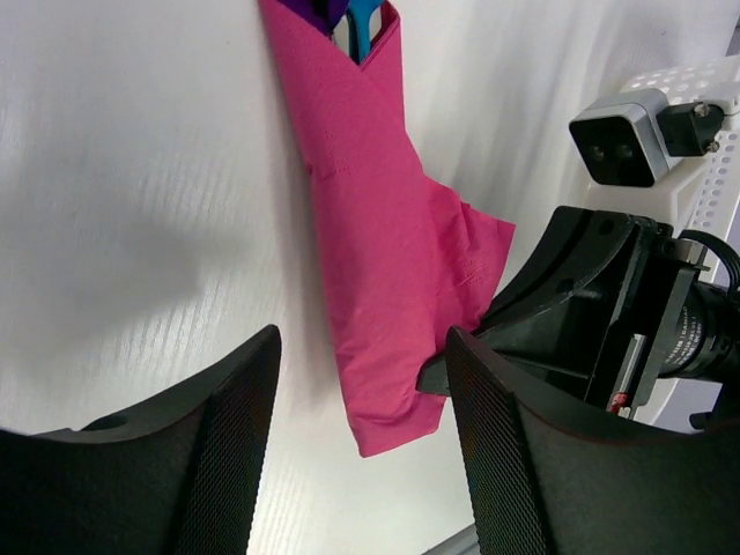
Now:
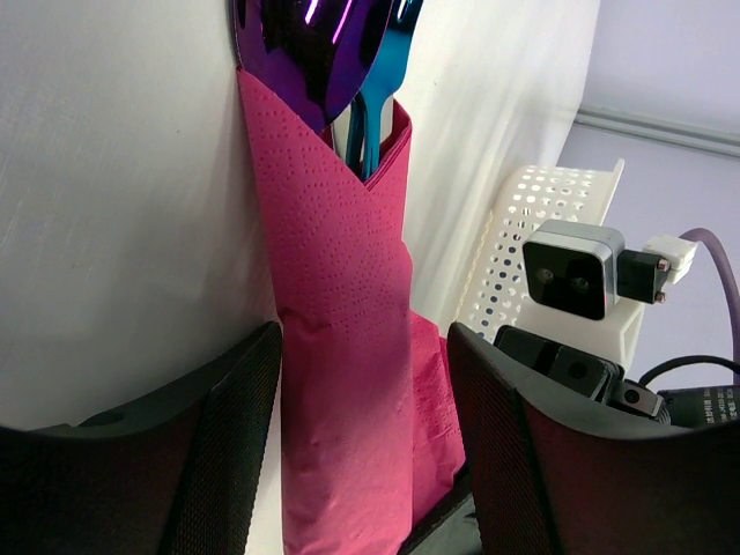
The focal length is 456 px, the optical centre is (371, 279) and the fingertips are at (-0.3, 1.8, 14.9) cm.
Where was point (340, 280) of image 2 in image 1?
[341, 139]
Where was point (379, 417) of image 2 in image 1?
[387, 248]
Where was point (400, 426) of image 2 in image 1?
[410, 259]
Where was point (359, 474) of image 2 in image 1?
[375, 289]
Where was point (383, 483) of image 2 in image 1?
[399, 302]
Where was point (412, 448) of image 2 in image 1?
[437, 290]
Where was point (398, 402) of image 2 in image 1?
[405, 241]
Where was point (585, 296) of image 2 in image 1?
[635, 165]
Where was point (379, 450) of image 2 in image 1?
[392, 275]
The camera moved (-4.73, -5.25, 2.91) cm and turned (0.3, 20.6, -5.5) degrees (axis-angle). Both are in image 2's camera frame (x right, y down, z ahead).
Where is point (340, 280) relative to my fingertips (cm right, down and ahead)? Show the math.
In image 1: (341, 139)
Lens distortion: small
With the camera's turn undone = (341, 139) rotated by (-0.3, -20.6, 5.5) degrees = (180, 118)
Disparity in y = 118 - 280 = -162 px
Pixels from centre = 118 - 279 = -161 px
Depth = (focal length · move down - pixels from centre · move ahead) / disparity = (456 · (-5.25) - (-161) · 2.91) / (-162) = (-2394 - (-468.51)) / (-162) = -1925.49 / (-162) = 11.9 cm
Right of the camera = (x - centre x) · depth / focal length = (340 - 371) · 11.9 / 456 = -0.8 cm
Down from the camera = (y - centre y) · depth / focal length = (280 - 279) · 11.9 / 456 = 0.0 cm
Offset = (right, down, depth) - fingertips = (-0.8, 0.0, 11.9) - (-0.3, 1.8, 14.9) = (-0.5, -1.8, -3.0) cm
If I closed now, would that point be between the fingertips? no
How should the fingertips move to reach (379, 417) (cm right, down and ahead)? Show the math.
In image 1: (387, 248)
Lens distortion: small
With the camera's turn undone = (387, 248) rotated by (-0.3, -20.6, 5.5) degrees = (221, 242)
Disparity in y = 242 - 417 = -175 px
Pixels from centre = 242 - 279 = -37 px
Depth = (focal length · move down - pixels from centre · move ahead) / disparity = (456 · (-5.25) - (-37) · 2.91) / (-175) = (-2394 - (-107.67)) / (-175) = -2286.33 / (-175) = 13.1 cm
Right of the camera = (x - centre x) · depth / focal length = (379 - 371) · 13.1 / 456 = 0.2 cm
Down from the camera = (y - centre y) · depth / focal length = (417 - 279) · 13.1 / 456 = 4.0 cm
Offset = (right, down, depth) - fingertips = (0.2, 4.0, 13.1) - (-0.3, 1.8, 14.9) = (0.5, 2.2, -1.8) cm
If I closed now, would that point be between the fingertips? maybe
